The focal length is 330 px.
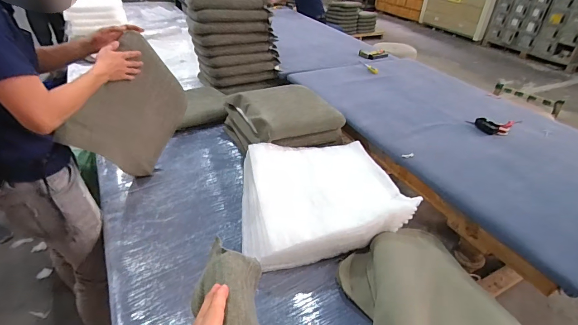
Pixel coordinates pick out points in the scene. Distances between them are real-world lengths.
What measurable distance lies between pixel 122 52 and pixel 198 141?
59.7cm

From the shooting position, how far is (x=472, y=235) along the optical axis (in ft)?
3.709

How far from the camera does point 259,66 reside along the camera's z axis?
209.1cm

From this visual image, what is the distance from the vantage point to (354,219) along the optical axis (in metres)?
1.021

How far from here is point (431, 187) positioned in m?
1.262

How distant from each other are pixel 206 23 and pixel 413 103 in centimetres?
122.6

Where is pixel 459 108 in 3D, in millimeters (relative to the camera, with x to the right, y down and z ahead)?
(907, -288, 1731)

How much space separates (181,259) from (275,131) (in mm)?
605

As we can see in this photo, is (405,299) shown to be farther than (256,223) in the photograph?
No

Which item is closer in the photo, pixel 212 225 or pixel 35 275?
pixel 212 225

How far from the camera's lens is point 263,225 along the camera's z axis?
3.403ft

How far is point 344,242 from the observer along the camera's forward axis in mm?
1004

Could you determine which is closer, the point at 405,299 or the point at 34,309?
the point at 405,299

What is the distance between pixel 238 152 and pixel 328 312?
2.773ft

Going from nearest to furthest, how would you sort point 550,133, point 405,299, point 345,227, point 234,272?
point 234,272 → point 405,299 → point 345,227 → point 550,133

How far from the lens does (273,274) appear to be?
1.023 meters

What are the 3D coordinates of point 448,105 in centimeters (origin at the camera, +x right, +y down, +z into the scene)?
(86.3, -30.7, 176.2)

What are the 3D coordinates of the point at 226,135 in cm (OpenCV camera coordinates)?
(-30.5, -13.2, 164.5)

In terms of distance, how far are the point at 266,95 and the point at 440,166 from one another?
819 millimetres

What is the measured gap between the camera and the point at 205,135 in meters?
1.649

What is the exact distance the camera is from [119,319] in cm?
90.1

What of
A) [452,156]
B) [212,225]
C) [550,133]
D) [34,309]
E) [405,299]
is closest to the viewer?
[405,299]

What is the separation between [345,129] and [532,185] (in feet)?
2.541
